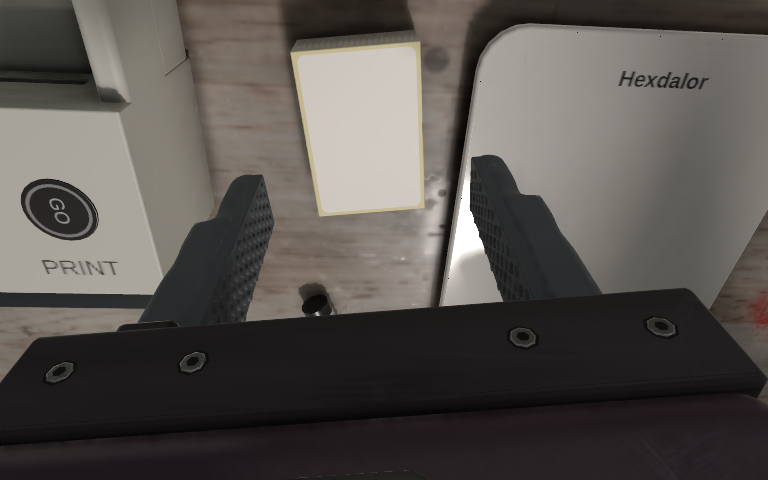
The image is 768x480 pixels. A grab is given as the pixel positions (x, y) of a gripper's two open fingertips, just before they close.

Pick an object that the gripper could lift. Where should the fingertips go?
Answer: [[286, 129], [442, 116]]

